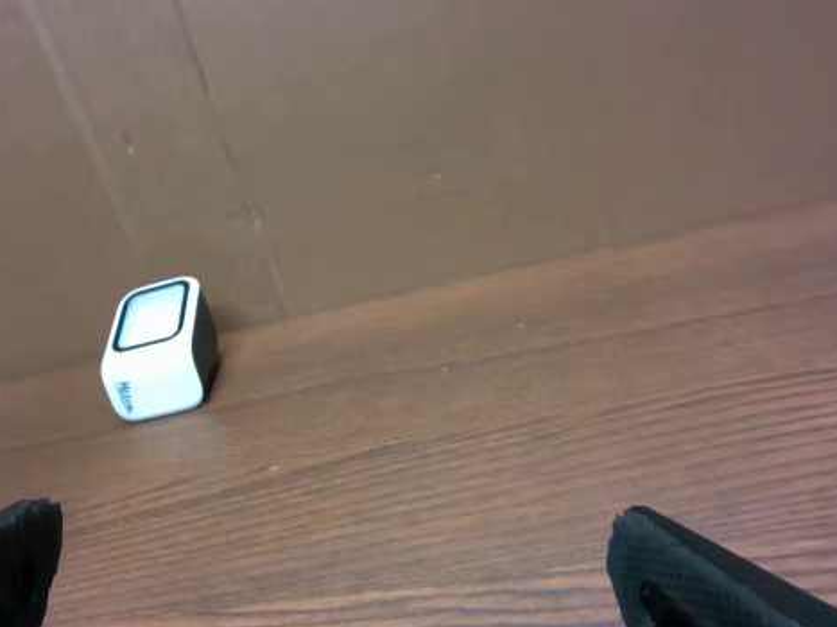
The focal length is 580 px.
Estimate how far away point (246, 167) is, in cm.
60.1
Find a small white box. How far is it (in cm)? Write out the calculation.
Position in the image: (158, 360)
Edges: (103, 363), (216, 335)
Apparent size = √((216 − 103)² + (363 − 335)²) = 116 px
Physical size ≈ 11.1 cm
Distance = focal length × physical size ÷ apparent size = 580 × 11.1 ÷ 116 = 55.5 cm
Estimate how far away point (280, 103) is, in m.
0.569
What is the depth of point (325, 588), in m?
0.320
